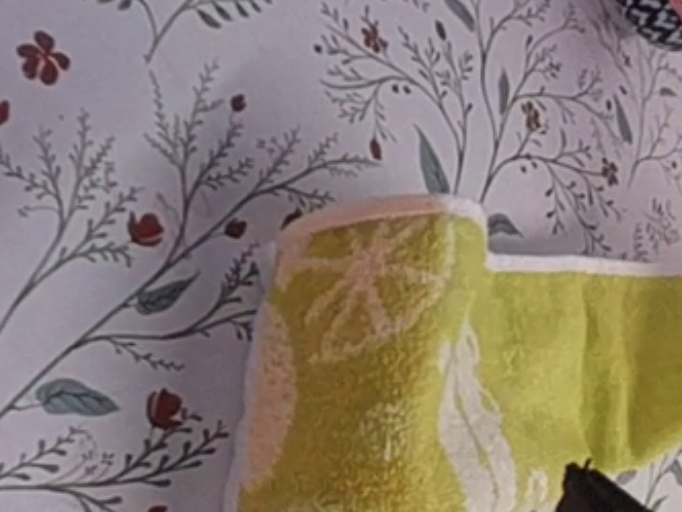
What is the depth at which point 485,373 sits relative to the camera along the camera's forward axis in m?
0.238

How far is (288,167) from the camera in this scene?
0.240m

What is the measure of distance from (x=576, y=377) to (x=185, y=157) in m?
0.189

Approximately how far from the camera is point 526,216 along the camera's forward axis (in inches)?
12.68

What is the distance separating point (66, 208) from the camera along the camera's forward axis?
0.614 feet

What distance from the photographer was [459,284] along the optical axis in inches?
7.02

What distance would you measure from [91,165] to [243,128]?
0.188 ft

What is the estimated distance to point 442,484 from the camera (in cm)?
16.8

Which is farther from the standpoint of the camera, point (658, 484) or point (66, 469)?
point (658, 484)

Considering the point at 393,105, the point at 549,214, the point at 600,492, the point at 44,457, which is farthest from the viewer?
the point at 549,214

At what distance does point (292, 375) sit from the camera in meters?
0.175

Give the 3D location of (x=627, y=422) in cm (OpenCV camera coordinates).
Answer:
(13.3, 7.9, 30.4)

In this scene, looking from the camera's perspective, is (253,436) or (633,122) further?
(633,122)

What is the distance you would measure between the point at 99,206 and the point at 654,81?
0.419 metres

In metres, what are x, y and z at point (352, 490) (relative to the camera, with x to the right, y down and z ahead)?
(0.003, 0.055, 0.159)

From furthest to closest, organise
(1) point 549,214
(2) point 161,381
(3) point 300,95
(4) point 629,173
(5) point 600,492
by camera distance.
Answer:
(4) point 629,173 → (1) point 549,214 → (3) point 300,95 → (2) point 161,381 → (5) point 600,492

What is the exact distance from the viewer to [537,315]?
27.5cm

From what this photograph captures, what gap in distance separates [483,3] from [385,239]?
0.716 ft

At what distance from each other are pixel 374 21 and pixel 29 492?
22.4 centimetres

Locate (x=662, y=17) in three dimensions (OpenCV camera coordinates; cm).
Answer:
(20.6, -14.2, 39.3)

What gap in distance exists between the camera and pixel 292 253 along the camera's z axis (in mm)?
188

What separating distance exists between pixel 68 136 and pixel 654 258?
342mm

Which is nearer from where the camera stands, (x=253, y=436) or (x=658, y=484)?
(x=253, y=436)
